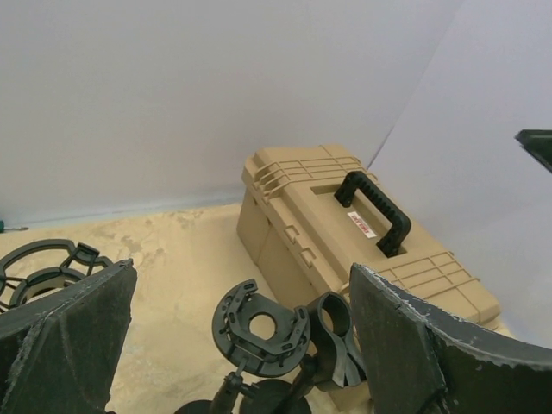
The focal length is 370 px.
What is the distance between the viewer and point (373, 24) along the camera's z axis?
2.530ft

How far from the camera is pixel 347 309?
407mm

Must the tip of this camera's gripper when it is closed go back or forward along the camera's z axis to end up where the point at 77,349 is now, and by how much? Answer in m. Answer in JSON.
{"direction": "back", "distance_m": 0.051}

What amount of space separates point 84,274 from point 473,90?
0.906 meters

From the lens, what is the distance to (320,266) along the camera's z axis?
0.532 m

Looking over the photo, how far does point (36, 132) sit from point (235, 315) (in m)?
0.462

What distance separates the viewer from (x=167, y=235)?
74.1 centimetres

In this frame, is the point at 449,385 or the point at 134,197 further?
the point at 134,197

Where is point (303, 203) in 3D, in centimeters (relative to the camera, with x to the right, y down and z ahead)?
(4.2, -0.5, 58.5)

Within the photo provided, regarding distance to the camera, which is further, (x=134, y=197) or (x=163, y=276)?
(x=134, y=197)

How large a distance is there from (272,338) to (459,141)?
2.384 ft

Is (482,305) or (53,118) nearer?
(482,305)

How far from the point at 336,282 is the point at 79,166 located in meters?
0.495

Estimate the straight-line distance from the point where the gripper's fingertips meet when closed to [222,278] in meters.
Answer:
0.571

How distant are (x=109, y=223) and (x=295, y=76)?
0.477 m

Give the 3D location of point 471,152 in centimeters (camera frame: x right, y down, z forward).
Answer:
(45.7, -12.8, 88.2)

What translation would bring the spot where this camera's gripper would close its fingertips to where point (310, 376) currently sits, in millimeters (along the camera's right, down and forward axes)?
(51, 165, 267)

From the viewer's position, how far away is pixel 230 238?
2.586 ft

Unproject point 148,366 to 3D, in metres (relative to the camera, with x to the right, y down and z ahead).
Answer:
(-0.188, 0.235, 0.536)

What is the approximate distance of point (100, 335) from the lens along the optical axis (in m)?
0.110

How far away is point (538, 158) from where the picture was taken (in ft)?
1.118

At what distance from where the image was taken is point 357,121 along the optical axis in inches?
37.74

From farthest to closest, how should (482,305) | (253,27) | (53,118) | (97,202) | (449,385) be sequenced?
1. (97,202)
2. (253,27)
3. (53,118)
4. (482,305)
5. (449,385)

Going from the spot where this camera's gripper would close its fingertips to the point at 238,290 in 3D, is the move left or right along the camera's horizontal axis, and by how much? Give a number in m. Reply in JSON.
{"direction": "left", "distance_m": 0.028}

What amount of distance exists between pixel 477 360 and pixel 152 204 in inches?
31.12

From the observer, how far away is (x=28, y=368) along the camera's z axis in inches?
2.95

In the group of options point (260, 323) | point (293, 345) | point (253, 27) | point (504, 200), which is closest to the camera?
point (293, 345)
